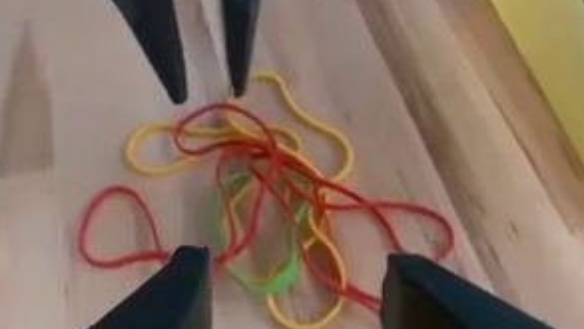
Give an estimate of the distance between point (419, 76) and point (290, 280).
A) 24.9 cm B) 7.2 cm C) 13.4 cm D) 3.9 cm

C) 13.4 cm

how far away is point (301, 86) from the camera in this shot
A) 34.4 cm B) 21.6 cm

A) 34.4 cm

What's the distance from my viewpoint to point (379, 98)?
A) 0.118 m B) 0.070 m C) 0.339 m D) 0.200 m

C) 0.339 m

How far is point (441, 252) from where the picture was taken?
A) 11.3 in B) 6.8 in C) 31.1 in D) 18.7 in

A) 11.3 in

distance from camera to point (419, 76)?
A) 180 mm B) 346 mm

B) 346 mm

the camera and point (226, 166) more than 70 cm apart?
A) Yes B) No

B) No

